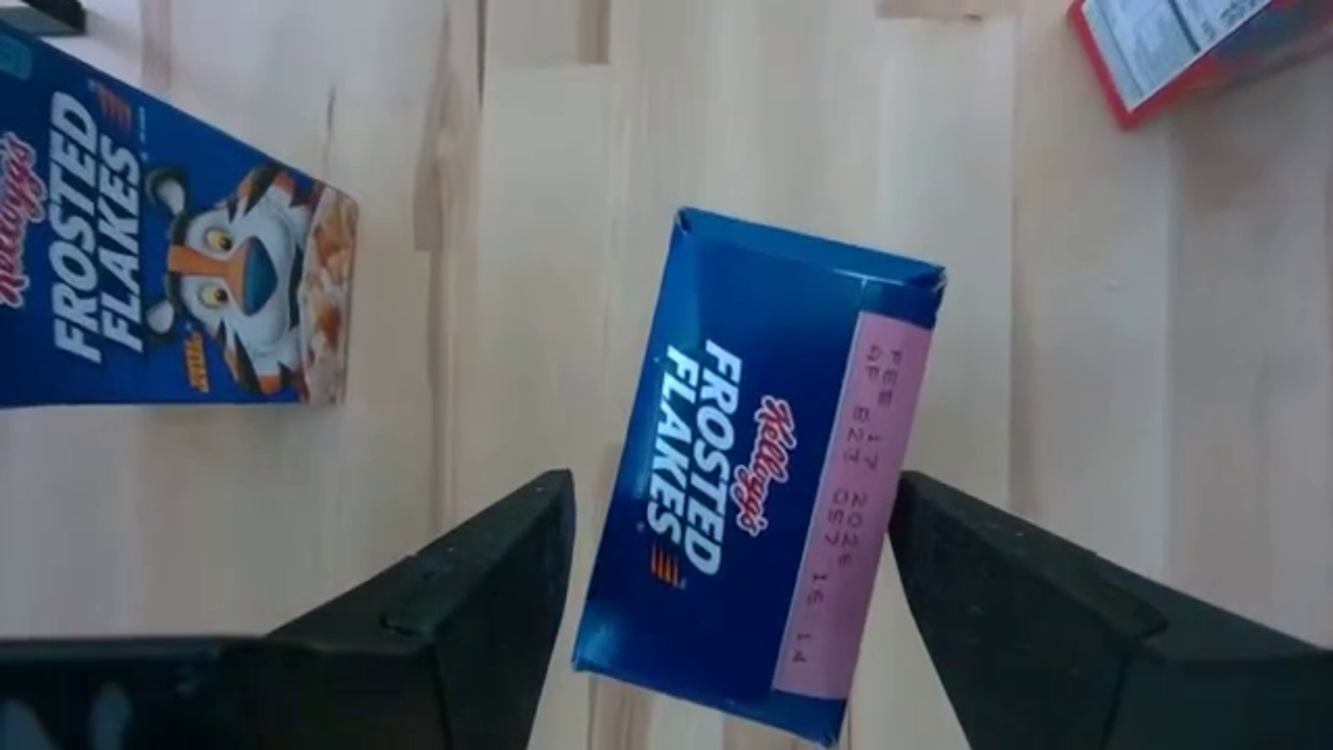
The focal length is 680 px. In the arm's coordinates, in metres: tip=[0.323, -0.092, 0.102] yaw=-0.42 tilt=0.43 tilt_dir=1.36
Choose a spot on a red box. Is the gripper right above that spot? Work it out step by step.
Red box: at (1173, 48)
Where the gripper would land: (734, 499)
Gap right in the image ≈ 0.115 m
Gap up in the image ≈ 0.110 m
Image right, in the arm's axes = (cos(yaw), sin(yaw)) = (cos(-0.42), sin(-0.42)) = (0.913, -0.408)
Image up, in the arm's axes = (-sin(yaw), cos(yaw)) = (0.408, 0.913)
Move = gap right × image right + gap up × image up = 0.115 × (0.913, -0.408) + 0.110 × (0.408, 0.913) = (0.150, 0.054) m
Goal = tip + move = (0.323, -0.092) + (0.150, 0.054) = (0.473, -0.038) m
Distance to move = √(0.150² + 0.054²) = 0.159 m
Lined up (within 0.02 m)? 0.159 ≥ 0.02, so no
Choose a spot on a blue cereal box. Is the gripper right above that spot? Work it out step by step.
Blue cereal box: at (794, 323)
Where the gripper would land: (734, 499)
Gap right in the image ≈ 0.009 m
Gap up in the image ≈ 0.026 m
Image right, in the arm's axes = (cos(yaw), sin(yaw)) = (cos(-0.42), sin(-0.42)) = (0.913, -0.408)
Image up, in the arm's axes = (-sin(yaw), cos(yaw)) = (0.408, 0.913)
Move = gap right × image right + gap up × image up = 0.009 × (0.913, -0.408) + 0.026 × (0.408, 0.913) = (0.019, 0.020) m
Goal = tip + move = (0.323, -0.092) + (0.019, 0.020) = (0.342, -0.072) m
Distance to move = √(0.019² + 0.020²) = 0.028 m
Lined up (within 0.02 m)? 0.028 ≥ 0.02, so no
